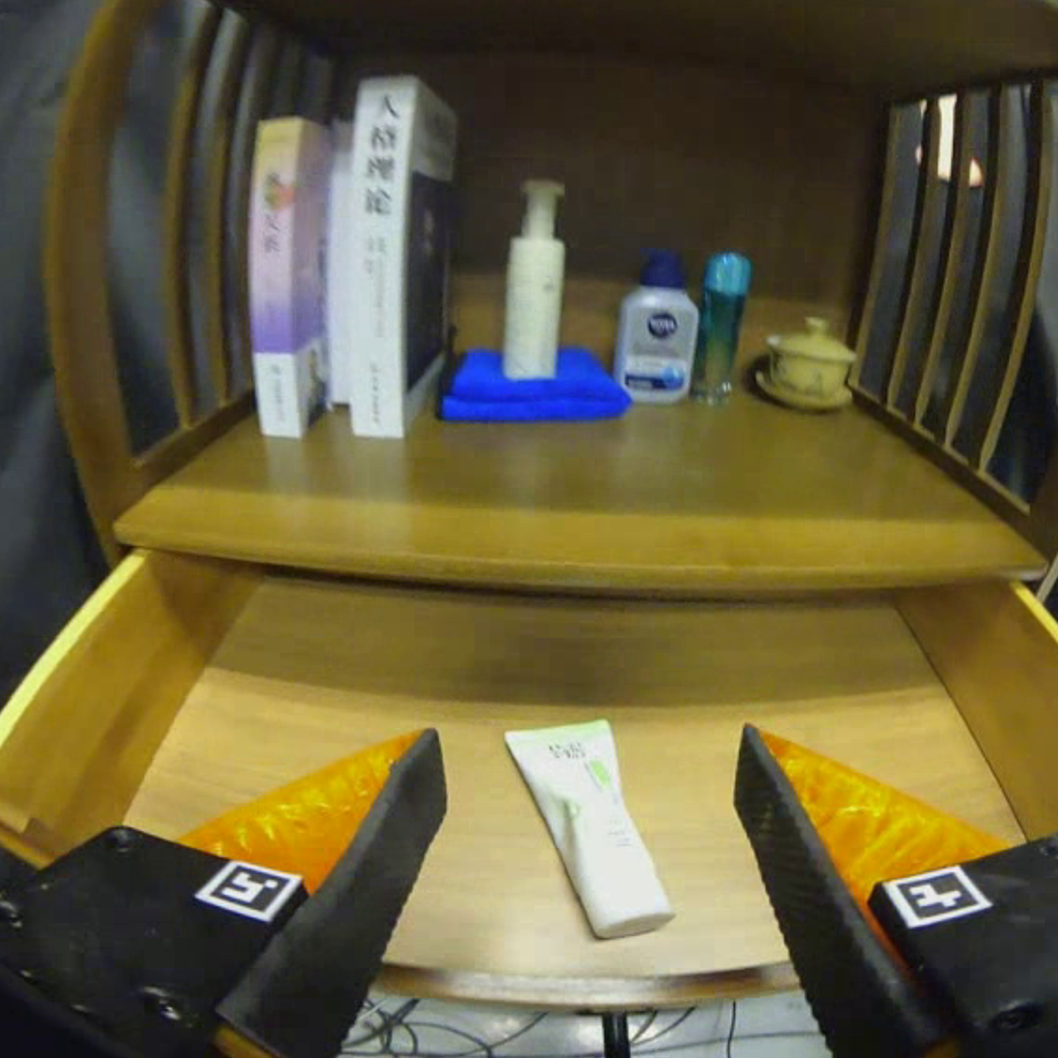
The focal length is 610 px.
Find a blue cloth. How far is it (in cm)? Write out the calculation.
Location: (582, 394)
Edges: (448, 388), (617, 382)
Span in pixels = √((617 − 448)² + (388 − 382)²) = 169 px
Actual span ≈ 12.0 cm
Depth = focal length × actual span ÷ span in pixels = 610 × 12.0 ÷ 169 = 43.3 cm
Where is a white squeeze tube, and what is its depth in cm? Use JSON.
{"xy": [565, 756], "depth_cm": 27.7}
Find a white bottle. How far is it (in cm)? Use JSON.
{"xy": [531, 278], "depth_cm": 43.0}
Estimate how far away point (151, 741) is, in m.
0.23
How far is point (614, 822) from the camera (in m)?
0.24
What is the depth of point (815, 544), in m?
0.30
